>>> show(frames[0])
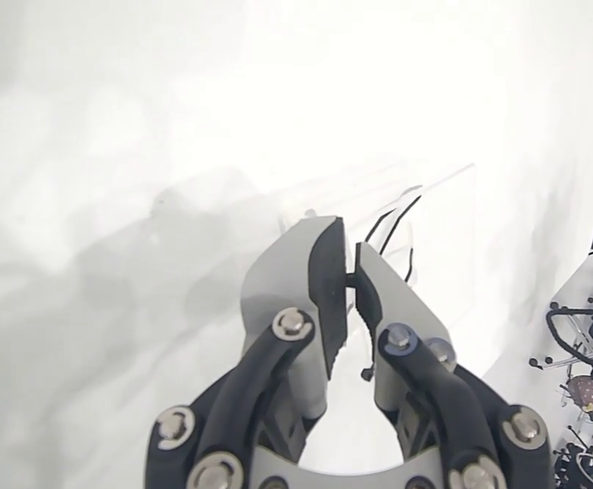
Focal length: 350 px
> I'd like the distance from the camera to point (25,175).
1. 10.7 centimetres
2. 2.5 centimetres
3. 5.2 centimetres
1
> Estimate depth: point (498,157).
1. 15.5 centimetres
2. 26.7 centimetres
2
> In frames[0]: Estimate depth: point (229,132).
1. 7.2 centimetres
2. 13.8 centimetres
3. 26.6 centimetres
2
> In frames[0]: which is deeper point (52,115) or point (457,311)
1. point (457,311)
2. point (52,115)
1
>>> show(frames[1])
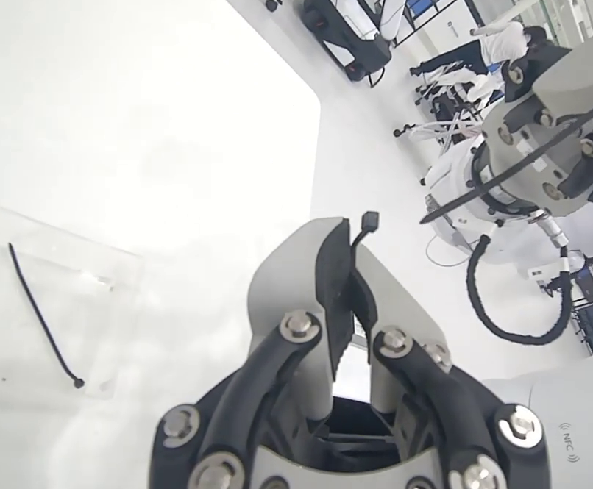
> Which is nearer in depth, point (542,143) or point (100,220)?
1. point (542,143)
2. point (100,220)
1
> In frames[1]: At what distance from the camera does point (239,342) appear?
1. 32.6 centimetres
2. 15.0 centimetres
1
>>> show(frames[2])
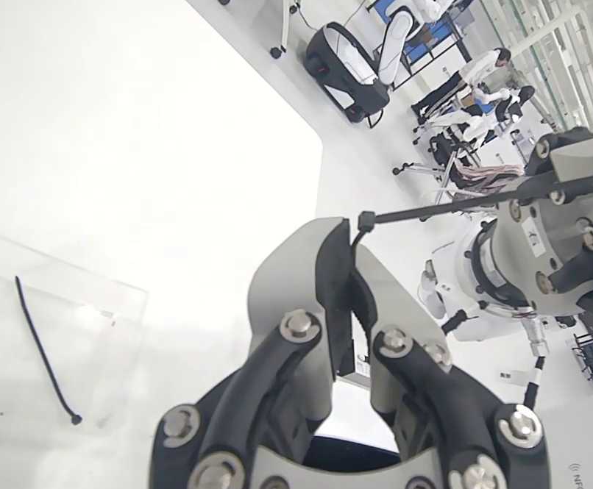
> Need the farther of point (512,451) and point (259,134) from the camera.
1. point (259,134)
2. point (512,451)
1
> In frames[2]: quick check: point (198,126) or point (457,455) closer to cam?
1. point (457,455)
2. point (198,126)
1
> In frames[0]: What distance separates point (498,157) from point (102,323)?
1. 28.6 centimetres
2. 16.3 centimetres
1
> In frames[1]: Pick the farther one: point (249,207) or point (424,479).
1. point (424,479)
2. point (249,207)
2
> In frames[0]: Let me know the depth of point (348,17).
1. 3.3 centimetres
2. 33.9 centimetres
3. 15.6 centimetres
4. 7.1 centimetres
3
